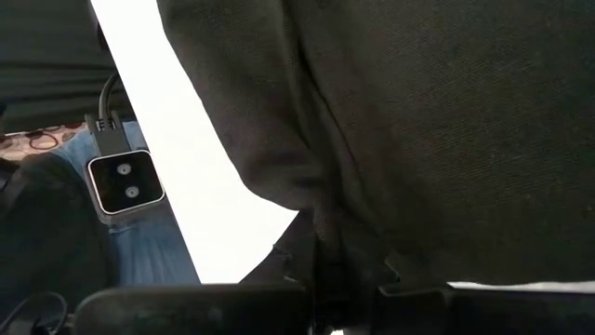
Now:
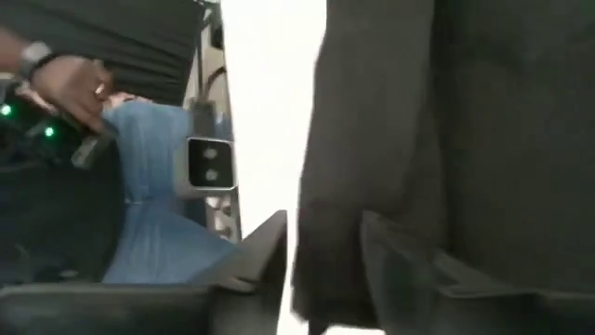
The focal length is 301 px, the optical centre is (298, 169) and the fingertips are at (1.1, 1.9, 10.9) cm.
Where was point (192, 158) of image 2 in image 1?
[110, 179]
